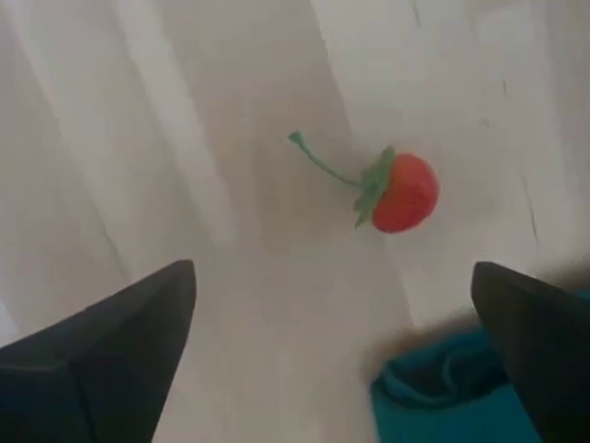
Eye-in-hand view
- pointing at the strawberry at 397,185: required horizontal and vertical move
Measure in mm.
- right: 25mm, up: 21mm
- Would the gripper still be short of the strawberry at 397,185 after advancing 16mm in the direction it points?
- yes
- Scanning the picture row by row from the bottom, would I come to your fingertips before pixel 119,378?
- no
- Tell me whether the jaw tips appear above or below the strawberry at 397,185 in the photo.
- below
